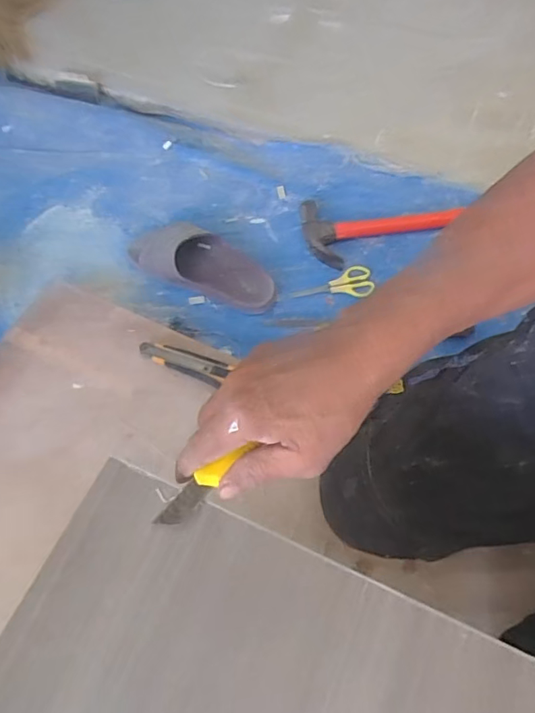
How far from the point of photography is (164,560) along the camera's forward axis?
0.32 metres

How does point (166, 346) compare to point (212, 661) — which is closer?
point (212, 661)

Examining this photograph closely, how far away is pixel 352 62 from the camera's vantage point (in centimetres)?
97.8

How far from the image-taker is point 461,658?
0.28m

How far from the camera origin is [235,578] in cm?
30.7

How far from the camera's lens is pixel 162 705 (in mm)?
281

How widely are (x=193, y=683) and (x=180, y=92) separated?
3.204 ft

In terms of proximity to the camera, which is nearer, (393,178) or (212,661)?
(212,661)

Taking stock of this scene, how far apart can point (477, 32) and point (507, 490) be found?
3.365ft

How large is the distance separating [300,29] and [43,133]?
0.57m

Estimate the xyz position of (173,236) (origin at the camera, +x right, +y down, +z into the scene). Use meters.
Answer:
(-0.144, -0.184, 0.761)

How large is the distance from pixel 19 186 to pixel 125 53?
0.52 meters

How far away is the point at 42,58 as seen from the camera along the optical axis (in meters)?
1.07

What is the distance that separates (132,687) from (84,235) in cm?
68.8

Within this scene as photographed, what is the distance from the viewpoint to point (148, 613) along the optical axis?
301 mm

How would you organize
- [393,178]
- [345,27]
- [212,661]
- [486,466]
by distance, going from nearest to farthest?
[212,661]
[486,466]
[393,178]
[345,27]

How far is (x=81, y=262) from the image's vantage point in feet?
2.60

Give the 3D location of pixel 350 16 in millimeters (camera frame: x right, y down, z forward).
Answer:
(178, -729, 1039)

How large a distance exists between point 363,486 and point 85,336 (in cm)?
44.2

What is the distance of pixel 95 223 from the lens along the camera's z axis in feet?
2.72

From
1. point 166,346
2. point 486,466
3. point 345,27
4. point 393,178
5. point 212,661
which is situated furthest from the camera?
point 345,27

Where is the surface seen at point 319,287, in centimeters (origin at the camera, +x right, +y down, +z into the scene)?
(8.0, -10.6, 75.8)
